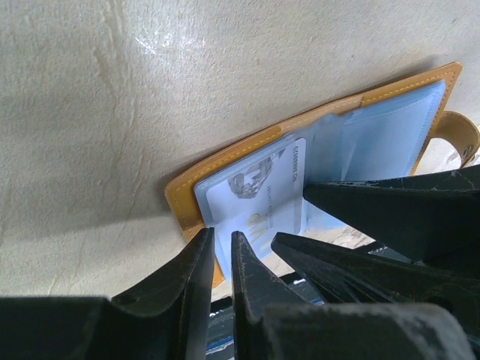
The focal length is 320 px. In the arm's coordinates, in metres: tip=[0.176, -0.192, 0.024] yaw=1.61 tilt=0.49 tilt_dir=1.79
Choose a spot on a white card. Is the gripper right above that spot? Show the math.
White card: at (255, 200)
Going straight down, the gripper lands at: (211, 218)
Gap right in the picture ~ 0.025 m
Gap up in the picture ~ 0.001 m
Picture right, in the arm's axes = (cos(yaw), sin(yaw)) = (cos(1.61), sin(1.61)) = (-0.039, 0.999)
Picture up, in the arm's axes = (-sin(yaw), cos(yaw)) = (-0.999, -0.039)
Move = gap right * picture right + gap up * picture up = 0.025 * (-0.039, 0.999) + 0.001 * (-0.999, -0.039) = (-0.002, 0.025) m
Target = tip + move = (0.176, -0.192) + (-0.002, 0.025) = (0.174, -0.167) m
Distance to move = sqrt((-0.002)**2 + 0.025**2) = 0.025 m
Lined up (within 0.02 m)? 0.025 >= 0.02, so no
